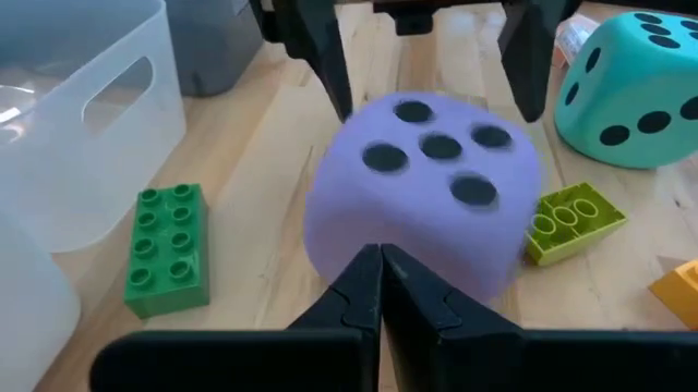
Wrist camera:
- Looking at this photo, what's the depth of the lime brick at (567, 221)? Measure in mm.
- 198 mm
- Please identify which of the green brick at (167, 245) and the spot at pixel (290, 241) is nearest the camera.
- the green brick at (167, 245)
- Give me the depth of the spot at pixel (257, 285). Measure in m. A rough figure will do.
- 0.18 m
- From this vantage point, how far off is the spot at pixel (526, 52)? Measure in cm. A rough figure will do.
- 16 cm
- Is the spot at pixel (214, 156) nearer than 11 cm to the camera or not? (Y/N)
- N
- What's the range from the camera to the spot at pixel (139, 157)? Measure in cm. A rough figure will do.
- 20 cm
